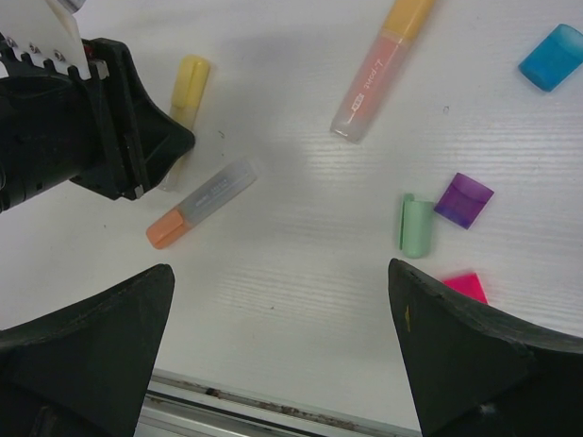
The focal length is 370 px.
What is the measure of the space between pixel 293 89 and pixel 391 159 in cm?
9.5

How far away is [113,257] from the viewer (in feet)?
1.197

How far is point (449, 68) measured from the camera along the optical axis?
0.836ft

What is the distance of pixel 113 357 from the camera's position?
99 mm

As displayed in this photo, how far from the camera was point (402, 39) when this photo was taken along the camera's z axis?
25.0 centimetres

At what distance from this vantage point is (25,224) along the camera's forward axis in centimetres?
40.3

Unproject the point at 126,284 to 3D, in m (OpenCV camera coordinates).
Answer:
(-0.052, 0.021, 0.116)

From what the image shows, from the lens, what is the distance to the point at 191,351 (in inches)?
13.37

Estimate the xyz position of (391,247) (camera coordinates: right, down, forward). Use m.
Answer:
(0.074, 0.022, 0.275)

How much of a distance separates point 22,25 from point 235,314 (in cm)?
24.3

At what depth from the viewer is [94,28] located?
35.6cm

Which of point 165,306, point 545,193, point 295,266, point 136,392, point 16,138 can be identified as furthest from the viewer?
point 295,266

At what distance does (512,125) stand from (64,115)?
27.5 centimetres

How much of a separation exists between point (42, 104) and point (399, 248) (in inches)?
9.44

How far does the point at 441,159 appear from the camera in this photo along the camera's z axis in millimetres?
260

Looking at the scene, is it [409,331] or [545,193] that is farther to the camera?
[545,193]

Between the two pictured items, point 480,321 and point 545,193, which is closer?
point 480,321

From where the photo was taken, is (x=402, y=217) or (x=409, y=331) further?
(x=402, y=217)

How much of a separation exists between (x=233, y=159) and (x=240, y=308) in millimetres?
127

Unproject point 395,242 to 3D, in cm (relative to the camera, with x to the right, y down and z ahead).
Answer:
(7.7, 1.7, 27.4)

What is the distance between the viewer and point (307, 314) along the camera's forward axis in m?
0.300

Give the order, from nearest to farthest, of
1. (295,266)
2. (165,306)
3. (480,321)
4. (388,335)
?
(480,321) → (165,306) → (388,335) → (295,266)

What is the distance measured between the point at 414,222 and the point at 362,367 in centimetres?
12.1
